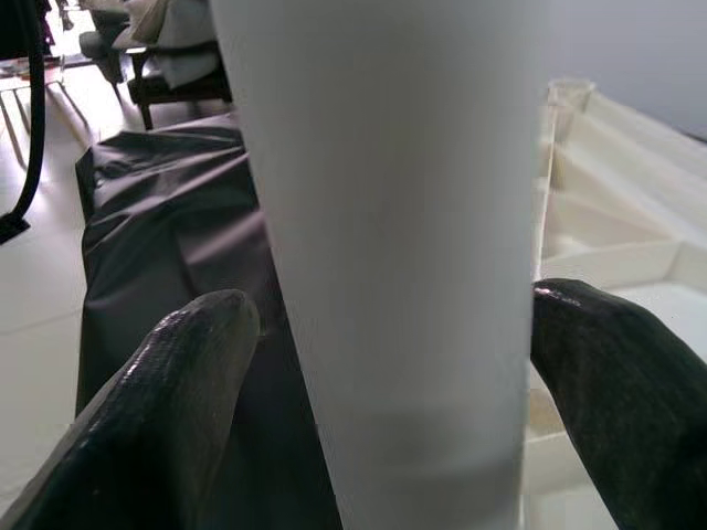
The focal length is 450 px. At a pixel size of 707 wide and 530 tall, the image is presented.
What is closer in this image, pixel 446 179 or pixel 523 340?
pixel 446 179

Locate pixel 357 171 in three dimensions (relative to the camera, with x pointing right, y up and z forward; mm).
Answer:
(1, 12, 60)

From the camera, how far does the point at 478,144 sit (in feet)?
0.195

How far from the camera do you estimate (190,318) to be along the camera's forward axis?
7.7 centimetres

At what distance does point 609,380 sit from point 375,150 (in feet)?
0.165

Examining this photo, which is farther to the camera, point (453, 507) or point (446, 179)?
point (453, 507)

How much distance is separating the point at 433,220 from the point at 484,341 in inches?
0.98

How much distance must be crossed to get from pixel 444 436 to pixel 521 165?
0.049 metres

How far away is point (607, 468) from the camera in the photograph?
0.225 feet

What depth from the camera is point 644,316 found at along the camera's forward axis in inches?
2.81

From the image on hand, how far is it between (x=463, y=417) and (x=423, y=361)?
16 mm

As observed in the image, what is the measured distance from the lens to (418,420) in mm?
78

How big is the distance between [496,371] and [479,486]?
0.025 meters

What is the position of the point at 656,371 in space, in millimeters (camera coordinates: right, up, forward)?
(44, -16, 63)

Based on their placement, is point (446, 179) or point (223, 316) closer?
point (446, 179)

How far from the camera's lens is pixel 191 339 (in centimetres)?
7.3

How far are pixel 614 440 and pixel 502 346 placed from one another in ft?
0.070

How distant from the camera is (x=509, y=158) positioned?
0.204 feet

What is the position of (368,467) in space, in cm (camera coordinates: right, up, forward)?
(0.3, -4.0, 8.5)

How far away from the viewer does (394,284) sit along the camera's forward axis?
0.066 meters

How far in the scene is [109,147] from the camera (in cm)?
46.4
